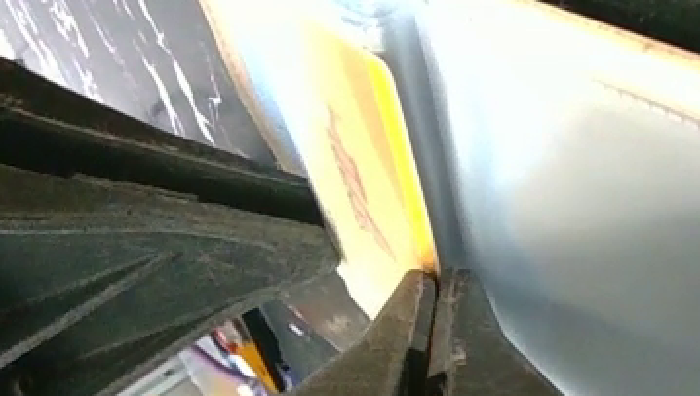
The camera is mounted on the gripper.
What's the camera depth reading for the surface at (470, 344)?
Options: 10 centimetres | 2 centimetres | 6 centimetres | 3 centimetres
10 centimetres
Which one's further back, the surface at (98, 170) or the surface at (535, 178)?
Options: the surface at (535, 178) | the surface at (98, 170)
the surface at (98, 170)
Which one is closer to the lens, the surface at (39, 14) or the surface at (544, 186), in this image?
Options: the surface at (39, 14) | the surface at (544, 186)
the surface at (544, 186)
